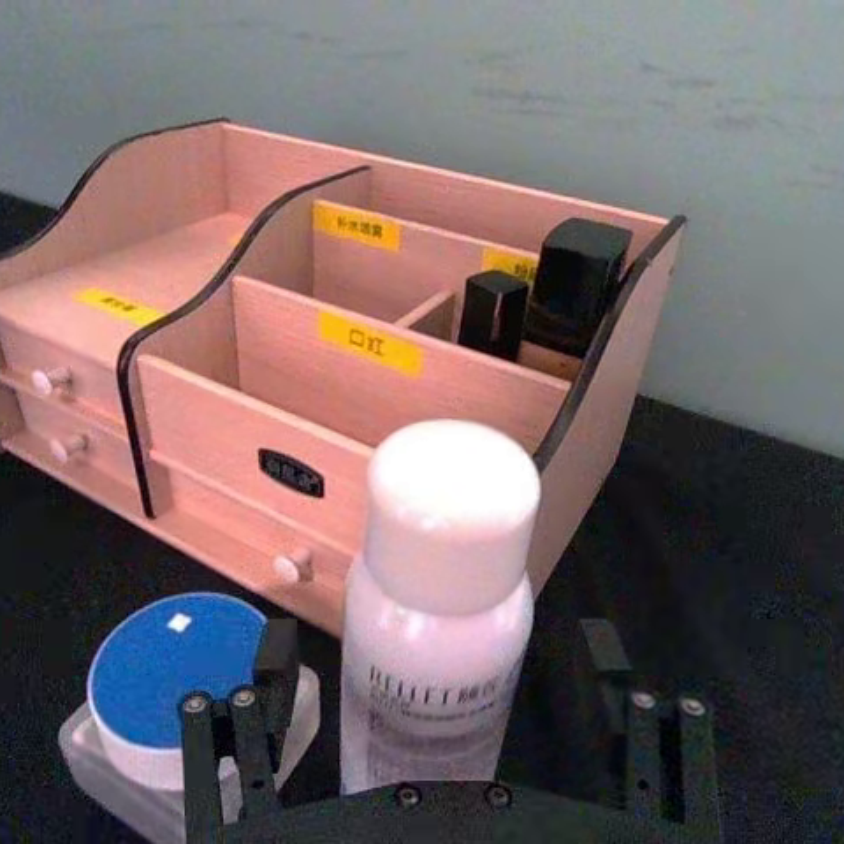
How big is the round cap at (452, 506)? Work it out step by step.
True span ≈ 3.9 cm
Edge pixels: (445, 613), (458, 420)
Span in pixels = sqrt((458 - 445)^2 + (613 - 420)^2) = 193 px
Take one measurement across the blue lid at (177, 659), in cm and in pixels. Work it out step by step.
True span ≈ 5.1 cm
Edge pixels: (105, 726), (241, 601)
Span in pixels = sqrt((241 - 105)^2 + (726 - 601)^2) = 185 px
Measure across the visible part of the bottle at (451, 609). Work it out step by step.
True span ≈ 4.0 cm
Edge pixels: (345, 603), (531, 614)
Span in pixels = sqrt((531 - 345)^2 + (614 - 603)^2) = 186 px
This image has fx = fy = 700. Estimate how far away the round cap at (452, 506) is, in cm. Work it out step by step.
Distance from the camera = focal length * true span / span in pixels = 700 * 3.9 / 193 = 14.1 cm
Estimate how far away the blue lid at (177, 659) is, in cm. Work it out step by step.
Distance from the camera = focal length * true span / span in pixels = 700 * 5.1 / 185 = 19.3 cm
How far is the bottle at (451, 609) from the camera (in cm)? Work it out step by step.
Distance from the camera = focal length * true span / span in pixels = 700 * 4.0 / 186 = 15.1 cm
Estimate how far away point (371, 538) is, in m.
0.141
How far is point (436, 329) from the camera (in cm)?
31.3
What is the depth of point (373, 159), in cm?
37.0
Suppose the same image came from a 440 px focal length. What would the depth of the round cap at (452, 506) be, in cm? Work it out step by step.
Distance from the camera = focal length * true span / span in pixels = 440 * 3.9 / 193 = 8.9 cm
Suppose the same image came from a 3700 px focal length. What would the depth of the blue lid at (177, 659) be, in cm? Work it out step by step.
Distance from the camera = focal length * true span / span in pixels = 3700 * 5.1 / 185 = 102.0 cm
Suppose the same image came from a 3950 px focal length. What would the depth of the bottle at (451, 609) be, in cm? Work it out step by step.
Distance from the camera = focal length * true span / span in pixels = 3950 * 4.0 / 186 = 84.9 cm
